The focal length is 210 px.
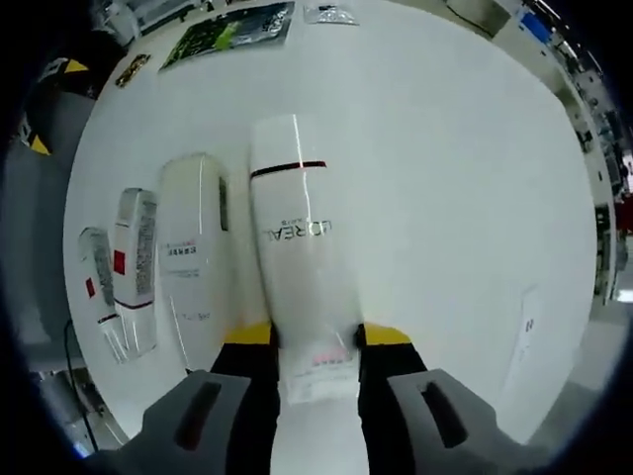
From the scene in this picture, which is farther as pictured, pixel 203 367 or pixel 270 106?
pixel 270 106

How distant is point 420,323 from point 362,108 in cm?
16.1

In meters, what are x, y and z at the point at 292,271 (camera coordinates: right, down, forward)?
(-0.013, 0.018, 0.099)

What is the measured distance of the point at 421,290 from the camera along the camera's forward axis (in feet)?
0.414

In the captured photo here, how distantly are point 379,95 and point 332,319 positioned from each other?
0.534 feet

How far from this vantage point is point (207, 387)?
1.89 inches

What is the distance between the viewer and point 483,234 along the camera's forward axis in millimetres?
131

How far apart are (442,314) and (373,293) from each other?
6.0 cm

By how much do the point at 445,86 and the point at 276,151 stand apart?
184 mm

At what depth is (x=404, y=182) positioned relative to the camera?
0.428 ft

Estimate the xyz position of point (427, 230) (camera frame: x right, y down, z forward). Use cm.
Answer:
(7.5, -0.2, 12.9)

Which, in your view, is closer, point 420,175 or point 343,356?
point 343,356

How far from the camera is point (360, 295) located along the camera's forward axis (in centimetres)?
12.5

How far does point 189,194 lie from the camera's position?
10.4cm

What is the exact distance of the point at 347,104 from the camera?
0.133 meters

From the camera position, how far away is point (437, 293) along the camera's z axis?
127 mm
